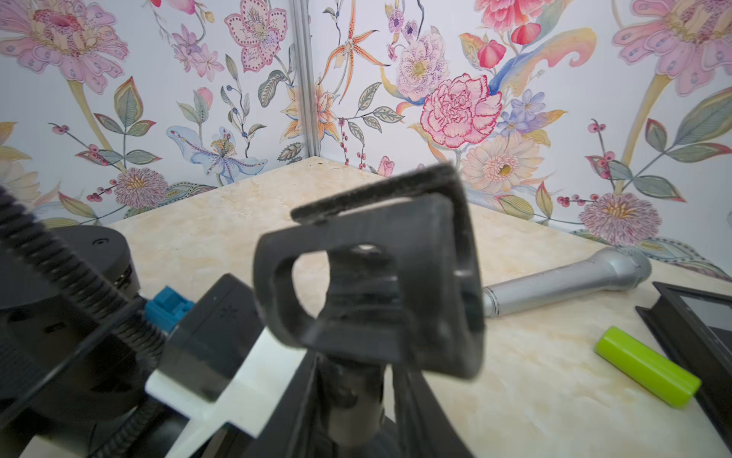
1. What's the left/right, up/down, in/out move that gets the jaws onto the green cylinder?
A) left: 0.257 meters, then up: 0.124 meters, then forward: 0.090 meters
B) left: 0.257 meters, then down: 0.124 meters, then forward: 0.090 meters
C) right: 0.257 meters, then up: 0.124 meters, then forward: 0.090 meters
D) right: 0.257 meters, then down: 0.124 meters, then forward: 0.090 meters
D)
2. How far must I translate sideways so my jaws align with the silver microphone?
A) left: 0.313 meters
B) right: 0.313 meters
B)
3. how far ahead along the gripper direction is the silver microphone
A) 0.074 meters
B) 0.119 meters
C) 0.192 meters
C)
